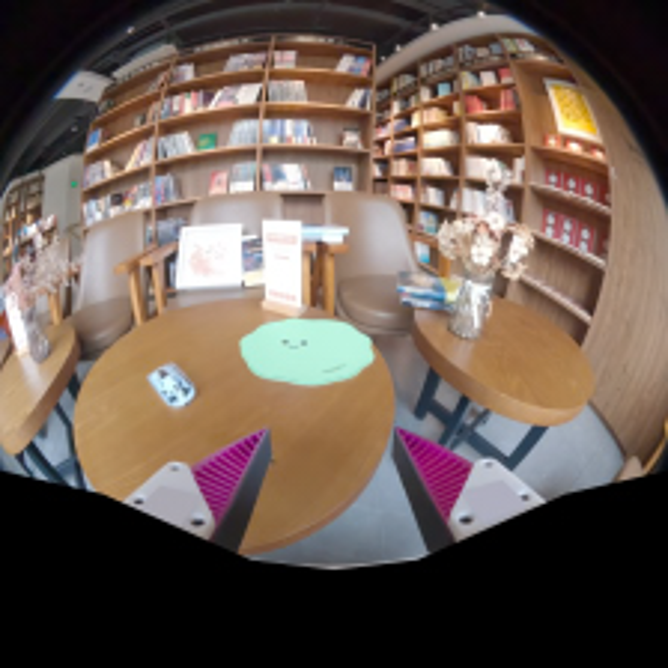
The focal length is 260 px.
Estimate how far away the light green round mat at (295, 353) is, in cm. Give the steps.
Real span: about 23.8 cm
Edges: (243, 353), (371, 353)
Span in the image = 371 - 243 = 128 px
Distance from the camera = focal length * real span / span in the image = 260 * 23.8 / 128 = 48.3 cm
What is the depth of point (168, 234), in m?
1.637
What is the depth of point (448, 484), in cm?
8.7
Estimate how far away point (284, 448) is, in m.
0.296
